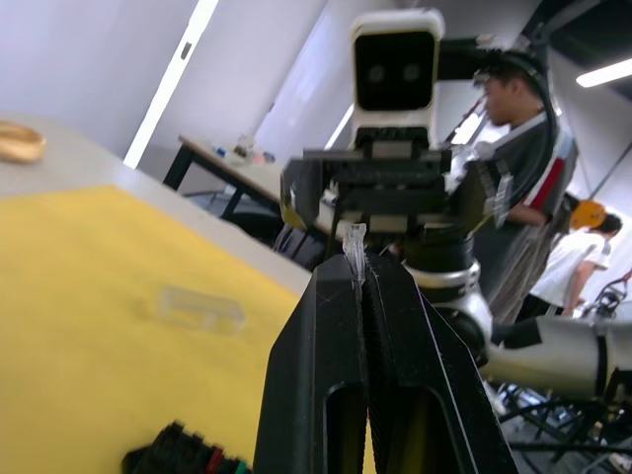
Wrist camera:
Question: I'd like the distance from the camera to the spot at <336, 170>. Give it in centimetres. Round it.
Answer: 20cm

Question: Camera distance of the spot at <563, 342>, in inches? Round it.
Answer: 14in

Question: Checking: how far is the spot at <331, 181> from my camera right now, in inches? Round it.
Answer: 8in

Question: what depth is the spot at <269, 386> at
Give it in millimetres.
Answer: 62mm

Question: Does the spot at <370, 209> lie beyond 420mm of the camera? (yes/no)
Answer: no

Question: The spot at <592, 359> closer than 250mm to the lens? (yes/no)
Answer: no

